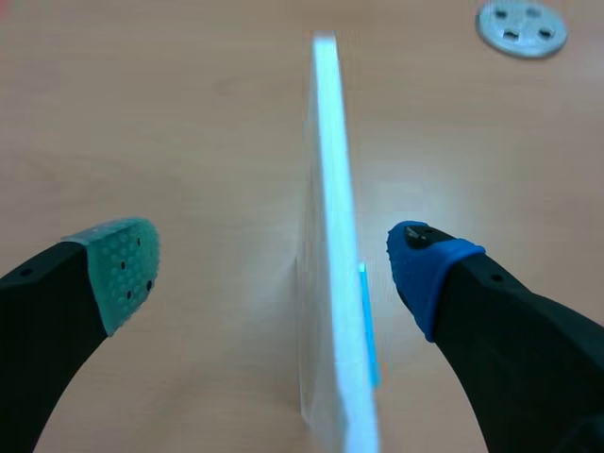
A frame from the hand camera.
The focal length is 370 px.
<question>Determine whether the small metal disc near (521, 25) is located at a distance greater than 200 mm from the camera. Yes or no?</question>
<answer>Yes</answer>
<question>For the surface at (36, 341) and the surface at (224, 222), whose distance to the camera is larger?</question>
<answer>surface at (224, 222)</answer>
<question>Relative to the camera, is the surface at (206, 96) nearer than the surface at (471, 347)? Yes or no?</question>
<answer>No</answer>
<question>How far from the surface at (224, 222) is the small metal disc near (521, 25) (millimeters)? Leave out the unit.</question>
<answer>337</answer>
<question>I'd like to know the distance between the surface at (36, 341) and the surface at (206, 96). Give it in millimeters. Leave out the unit.</question>
<answer>247</answer>
<question>Depth comparison between the surface at (83, 275) and the surface at (212, 111): which is farther?</question>
<answer>surface at (212, 111)</answer>
<question>what is distance of the surface at (432, 240) to the camera
Give it in millimeters. Leave out the unit.</question>
<answer>105</answer>
